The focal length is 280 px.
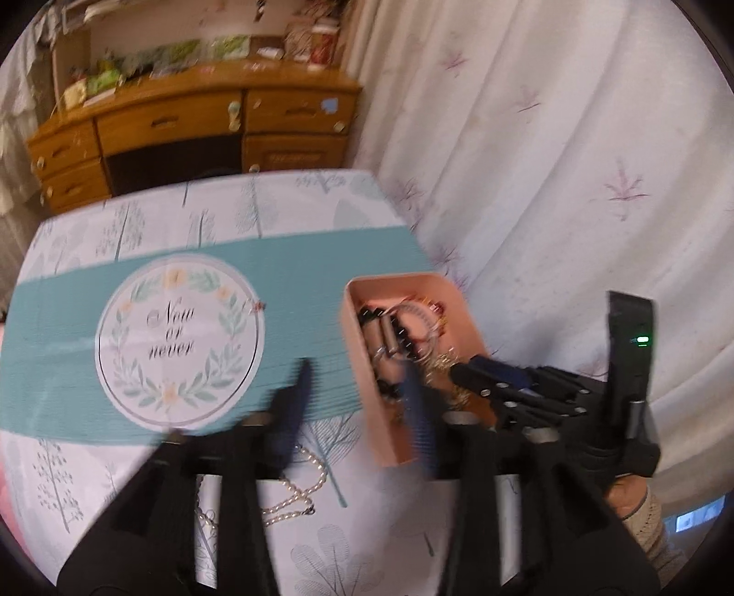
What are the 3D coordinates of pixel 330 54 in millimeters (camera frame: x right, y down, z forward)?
(-107, -839, 750)

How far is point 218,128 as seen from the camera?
0.67 metres

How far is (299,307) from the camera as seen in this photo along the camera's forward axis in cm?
30.1

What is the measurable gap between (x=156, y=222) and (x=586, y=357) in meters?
0.66

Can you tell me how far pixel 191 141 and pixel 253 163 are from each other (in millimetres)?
231

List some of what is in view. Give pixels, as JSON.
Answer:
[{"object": "pearl necklace", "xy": [294, 491]}]

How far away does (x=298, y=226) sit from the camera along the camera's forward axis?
0.38m

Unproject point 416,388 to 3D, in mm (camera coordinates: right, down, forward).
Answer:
(22, 39, 102)

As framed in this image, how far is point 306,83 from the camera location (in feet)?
2.13

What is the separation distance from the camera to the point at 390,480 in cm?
21.4

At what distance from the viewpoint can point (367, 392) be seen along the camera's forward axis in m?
0.23

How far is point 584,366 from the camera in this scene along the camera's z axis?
1.019ft

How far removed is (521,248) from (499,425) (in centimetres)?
28.8

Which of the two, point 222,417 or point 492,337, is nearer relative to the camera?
point 222,417

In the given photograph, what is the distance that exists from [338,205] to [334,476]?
363 mm

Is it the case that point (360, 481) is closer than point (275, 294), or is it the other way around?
point (360, 481)

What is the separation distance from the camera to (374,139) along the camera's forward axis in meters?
0.71

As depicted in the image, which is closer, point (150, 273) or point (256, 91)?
point (150, 273)
